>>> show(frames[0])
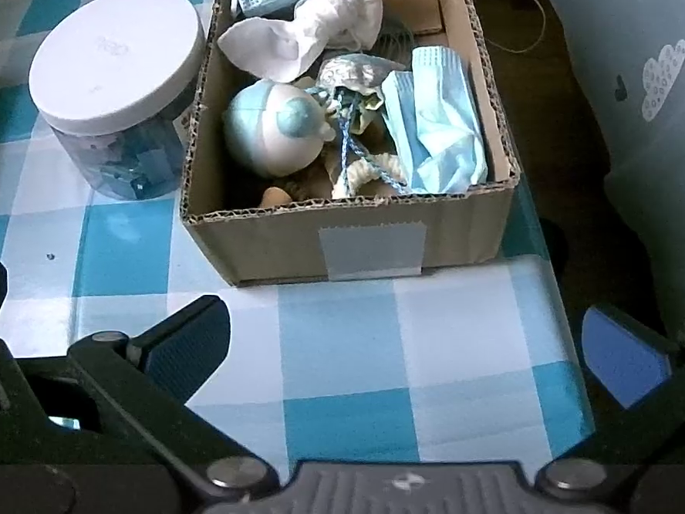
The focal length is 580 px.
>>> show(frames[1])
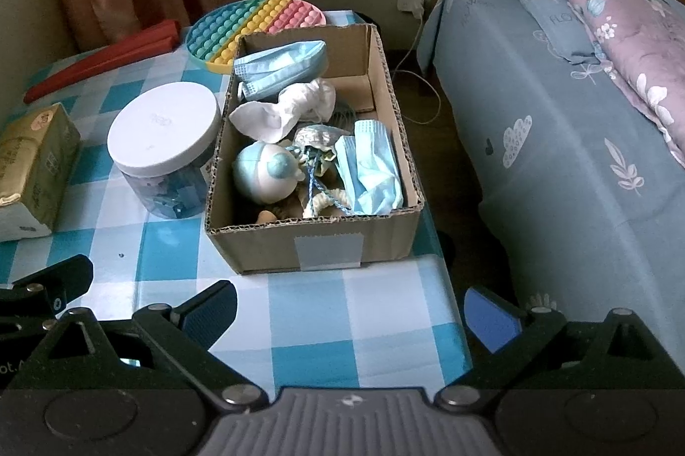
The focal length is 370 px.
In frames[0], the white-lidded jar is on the left.
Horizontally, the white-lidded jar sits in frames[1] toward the left.
